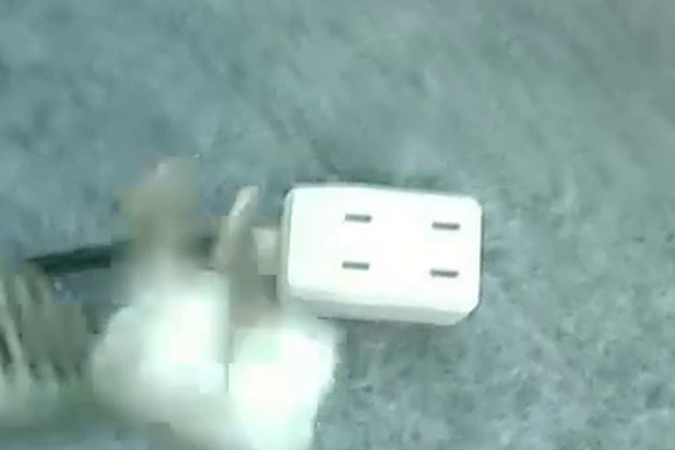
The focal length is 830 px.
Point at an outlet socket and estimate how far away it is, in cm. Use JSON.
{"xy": [382, 255], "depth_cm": 19.8}
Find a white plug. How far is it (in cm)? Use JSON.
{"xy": [224, 371], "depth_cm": 10.2}
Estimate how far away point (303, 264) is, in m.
0.20
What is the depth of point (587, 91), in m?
0.24
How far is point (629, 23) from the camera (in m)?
0.24
